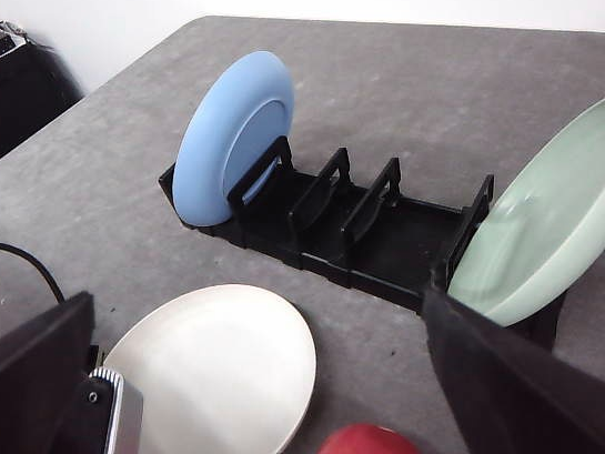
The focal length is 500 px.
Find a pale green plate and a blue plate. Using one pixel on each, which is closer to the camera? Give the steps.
Pale green plate: at (544, 232), depth ≈ 41.3 cm
Blue plate: at (228, 138), depth ≈ 46.6 cm
Depths: 41.3 < 46.6
Closer: pale green plate
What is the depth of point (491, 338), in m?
0.10
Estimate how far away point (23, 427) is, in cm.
9.2
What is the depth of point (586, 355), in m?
0.38
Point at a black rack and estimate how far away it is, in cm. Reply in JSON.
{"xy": [361, 227], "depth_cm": 47.6}
